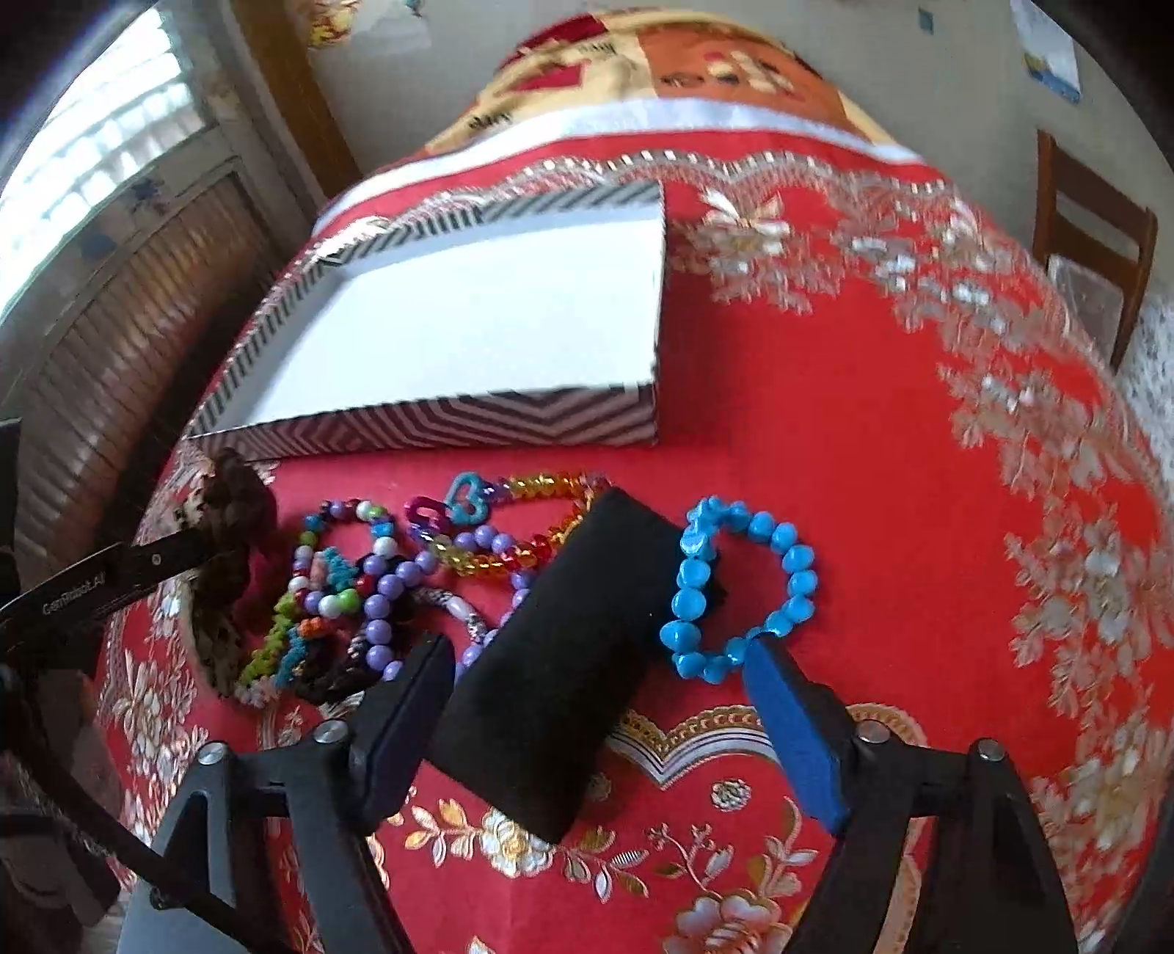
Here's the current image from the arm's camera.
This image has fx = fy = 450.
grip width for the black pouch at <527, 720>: 4.4 cm
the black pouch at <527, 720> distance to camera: 11.8 cm
